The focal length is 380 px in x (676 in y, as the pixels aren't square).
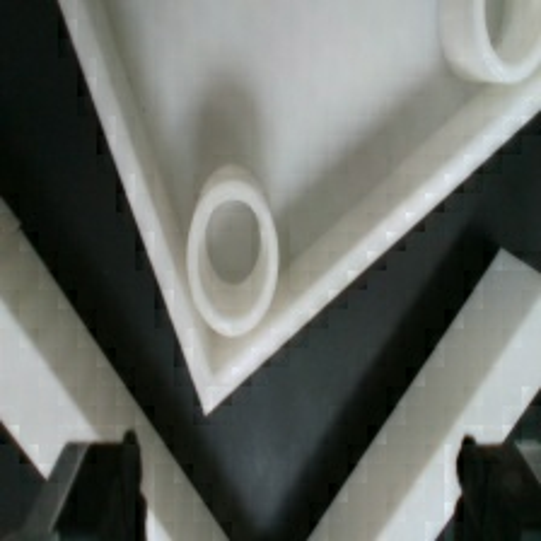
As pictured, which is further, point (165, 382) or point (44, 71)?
point (165, 382)

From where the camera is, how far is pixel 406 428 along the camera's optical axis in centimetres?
17.7

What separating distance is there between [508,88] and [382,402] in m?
0.093

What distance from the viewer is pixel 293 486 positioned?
18.7 centimetres

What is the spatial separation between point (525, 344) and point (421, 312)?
0.136ft

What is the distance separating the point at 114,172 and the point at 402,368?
0.453ft

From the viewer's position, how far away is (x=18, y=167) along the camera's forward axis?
0.148 meters

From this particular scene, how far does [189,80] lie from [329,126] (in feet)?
0.189

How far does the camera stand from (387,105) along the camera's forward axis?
161 mm

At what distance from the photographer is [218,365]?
0.469 ft

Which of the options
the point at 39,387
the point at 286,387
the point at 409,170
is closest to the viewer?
the point at 39,387

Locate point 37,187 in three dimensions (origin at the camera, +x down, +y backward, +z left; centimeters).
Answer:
(-1.7, -15.0, 9.3)

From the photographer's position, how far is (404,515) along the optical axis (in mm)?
164

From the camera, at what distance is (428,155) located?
15.5cm

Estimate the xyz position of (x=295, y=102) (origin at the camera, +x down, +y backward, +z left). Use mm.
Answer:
(-38, -156, -9)

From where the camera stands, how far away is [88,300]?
160 millimetres

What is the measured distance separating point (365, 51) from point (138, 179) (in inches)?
3.69

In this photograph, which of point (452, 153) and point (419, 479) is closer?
point (452, 153)

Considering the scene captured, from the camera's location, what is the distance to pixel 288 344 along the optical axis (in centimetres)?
17.5

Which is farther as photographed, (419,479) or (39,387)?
(419,479)

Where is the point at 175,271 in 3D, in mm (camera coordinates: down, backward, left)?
(1, -133, 35)

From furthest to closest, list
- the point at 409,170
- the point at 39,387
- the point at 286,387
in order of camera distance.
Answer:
the point at 286,387 → the point at 409,170 → the point at 39,387
